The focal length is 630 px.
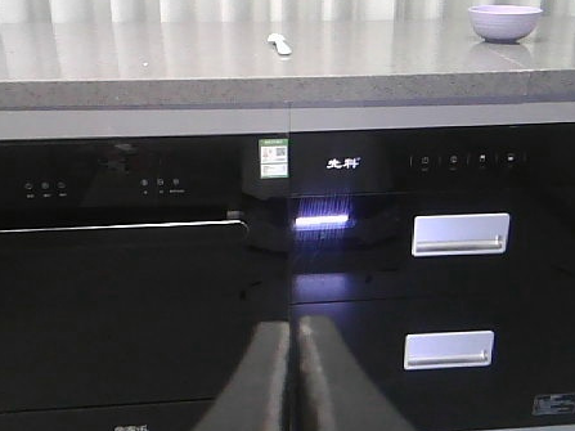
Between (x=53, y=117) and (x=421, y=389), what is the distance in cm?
80.4

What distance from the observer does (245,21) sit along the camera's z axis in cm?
150.3

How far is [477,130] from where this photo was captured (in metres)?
1.001

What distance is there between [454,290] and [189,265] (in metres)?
0.463

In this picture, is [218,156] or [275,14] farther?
[275,14]

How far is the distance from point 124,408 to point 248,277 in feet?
1.122

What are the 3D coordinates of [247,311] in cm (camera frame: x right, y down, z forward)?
(-6.8, 16.6, 109.9)

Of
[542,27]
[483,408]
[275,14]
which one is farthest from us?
[275,14]

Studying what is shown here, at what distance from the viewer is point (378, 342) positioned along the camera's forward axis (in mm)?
1155

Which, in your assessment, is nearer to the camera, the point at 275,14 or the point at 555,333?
the point at 555,333

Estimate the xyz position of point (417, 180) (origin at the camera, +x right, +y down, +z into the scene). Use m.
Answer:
(0.210, -0.056, 1.031)

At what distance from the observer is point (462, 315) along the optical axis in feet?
3.766

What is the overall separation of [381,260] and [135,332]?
435 millimetres

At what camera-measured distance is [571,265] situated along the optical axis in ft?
3.680

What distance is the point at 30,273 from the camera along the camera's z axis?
1.034m

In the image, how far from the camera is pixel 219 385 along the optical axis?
115.7 centimetres

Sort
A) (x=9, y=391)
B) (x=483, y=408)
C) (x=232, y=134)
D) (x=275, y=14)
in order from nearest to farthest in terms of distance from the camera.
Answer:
(x=232, y=134), (x=9, y=391), (x=483, y=408), (x=275, y=14)

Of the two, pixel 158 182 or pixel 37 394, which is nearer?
pixel 158 182

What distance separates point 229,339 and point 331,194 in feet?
1.034

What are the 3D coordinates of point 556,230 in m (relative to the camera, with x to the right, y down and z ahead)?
(0.458, 0.026, 1.091)

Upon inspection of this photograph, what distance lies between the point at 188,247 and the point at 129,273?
0.346 ft

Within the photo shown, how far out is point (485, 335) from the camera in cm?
116.9

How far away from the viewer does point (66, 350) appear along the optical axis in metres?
1.089
